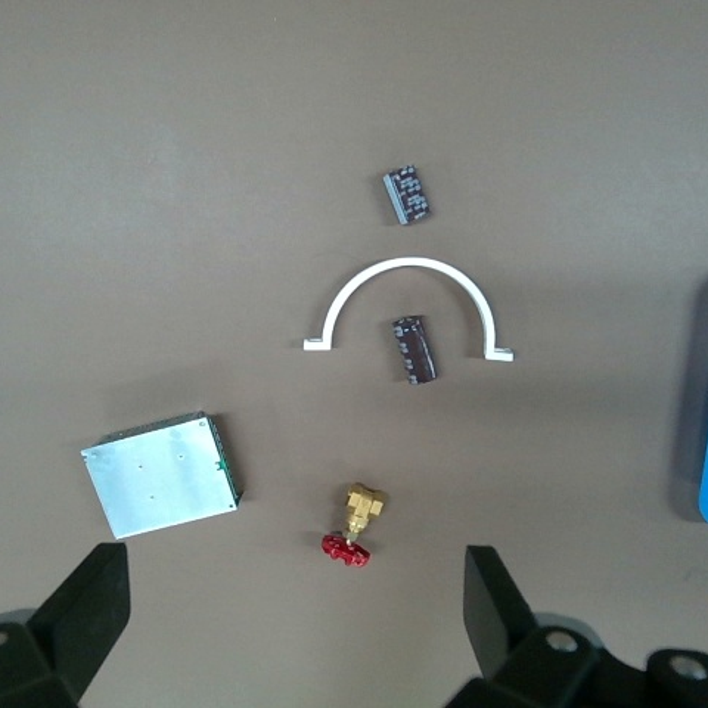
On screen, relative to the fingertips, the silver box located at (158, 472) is higher.
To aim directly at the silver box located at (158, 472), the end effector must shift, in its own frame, down.
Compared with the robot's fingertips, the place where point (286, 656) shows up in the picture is lower.
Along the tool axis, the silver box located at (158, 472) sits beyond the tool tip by 384 mm.
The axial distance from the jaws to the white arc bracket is 380 mm.
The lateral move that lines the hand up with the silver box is 159 mm to the left.
